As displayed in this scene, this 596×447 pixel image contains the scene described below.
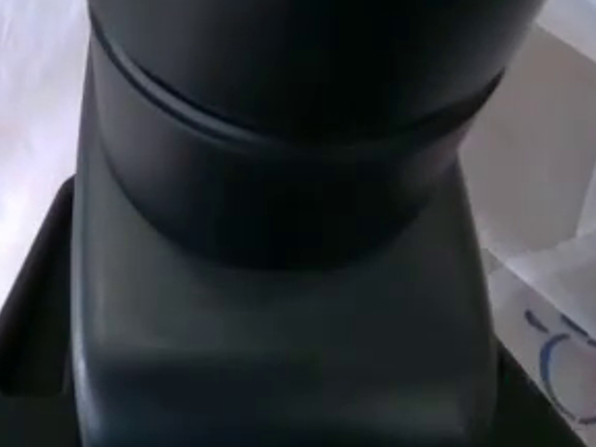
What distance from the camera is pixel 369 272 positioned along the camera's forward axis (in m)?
0.08

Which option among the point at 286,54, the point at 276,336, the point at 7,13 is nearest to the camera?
the point at 286,54

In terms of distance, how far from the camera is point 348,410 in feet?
0.23

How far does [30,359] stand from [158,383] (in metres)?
0.03

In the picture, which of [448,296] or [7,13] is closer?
[448,296]

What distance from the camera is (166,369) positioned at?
6.6 centimetres

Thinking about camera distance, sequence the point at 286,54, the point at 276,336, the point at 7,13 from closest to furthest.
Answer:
1. the point at 286,54
2. the point at 276,336
3. the point at 7,13

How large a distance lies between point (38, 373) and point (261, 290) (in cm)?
3.2

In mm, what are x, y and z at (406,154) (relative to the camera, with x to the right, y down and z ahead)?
(9, -6, 62)

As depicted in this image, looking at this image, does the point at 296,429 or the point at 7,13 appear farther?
the point at 7,13

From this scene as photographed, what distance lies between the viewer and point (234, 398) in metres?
0.07

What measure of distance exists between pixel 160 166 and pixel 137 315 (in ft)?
0.05

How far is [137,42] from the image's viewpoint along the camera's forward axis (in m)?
0.05

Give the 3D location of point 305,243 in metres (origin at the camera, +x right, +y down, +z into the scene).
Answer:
(0.000, 0.002, 0.069)

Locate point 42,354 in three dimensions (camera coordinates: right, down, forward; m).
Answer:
(-0.033, 0.017, 0.082)

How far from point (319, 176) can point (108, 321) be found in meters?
0.03

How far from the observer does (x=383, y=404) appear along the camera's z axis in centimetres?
7.2

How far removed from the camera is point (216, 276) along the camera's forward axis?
0.07 meters

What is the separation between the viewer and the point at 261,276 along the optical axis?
0.07 m

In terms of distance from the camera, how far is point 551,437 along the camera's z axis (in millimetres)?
85

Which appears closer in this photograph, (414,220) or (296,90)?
(296,90)

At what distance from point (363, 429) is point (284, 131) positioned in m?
0.03

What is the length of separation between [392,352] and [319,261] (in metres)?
0.01
